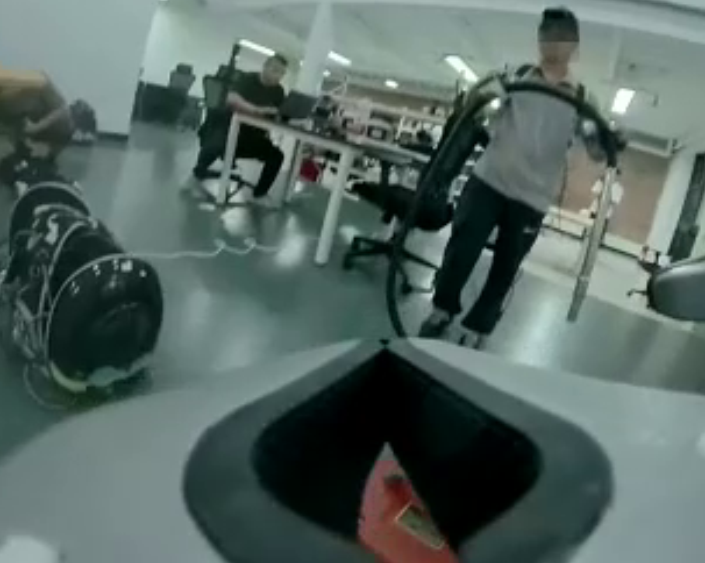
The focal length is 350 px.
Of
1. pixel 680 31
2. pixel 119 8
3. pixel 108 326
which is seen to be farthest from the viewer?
pixel 119 8

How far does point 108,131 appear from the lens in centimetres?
304.9

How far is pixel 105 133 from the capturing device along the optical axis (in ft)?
9.96

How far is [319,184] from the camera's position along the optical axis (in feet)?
13.29

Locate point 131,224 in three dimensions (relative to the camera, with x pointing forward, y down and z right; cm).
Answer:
(177.3, -24.6, -121.3)

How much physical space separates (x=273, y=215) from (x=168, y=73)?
4.36m

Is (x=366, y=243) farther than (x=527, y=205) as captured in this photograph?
Yes

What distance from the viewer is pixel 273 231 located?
229.6 cm

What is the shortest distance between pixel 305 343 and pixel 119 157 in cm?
278.9

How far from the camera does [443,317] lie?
1617 millimetres

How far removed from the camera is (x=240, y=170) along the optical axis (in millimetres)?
2921

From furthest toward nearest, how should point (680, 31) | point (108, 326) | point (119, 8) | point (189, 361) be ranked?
point (119, 8), point (680, 31), point (189, 361), point (108, 326)

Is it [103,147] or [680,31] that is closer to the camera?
[680,31]

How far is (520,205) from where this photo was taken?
1.32 m

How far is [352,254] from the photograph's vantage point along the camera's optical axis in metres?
2.05

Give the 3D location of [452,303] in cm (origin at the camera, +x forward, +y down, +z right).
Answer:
(157.5, 11.0, 44.1)

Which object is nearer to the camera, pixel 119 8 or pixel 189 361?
pixel 189 361

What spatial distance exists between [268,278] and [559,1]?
311.2 centimetres

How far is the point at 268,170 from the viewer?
262.7 cm

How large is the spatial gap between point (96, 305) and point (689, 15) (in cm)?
377.9

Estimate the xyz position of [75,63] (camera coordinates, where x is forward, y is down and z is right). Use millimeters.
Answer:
(2389, -1789, -2669)

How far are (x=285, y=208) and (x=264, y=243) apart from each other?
0.85 metres

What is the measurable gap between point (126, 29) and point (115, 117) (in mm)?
930
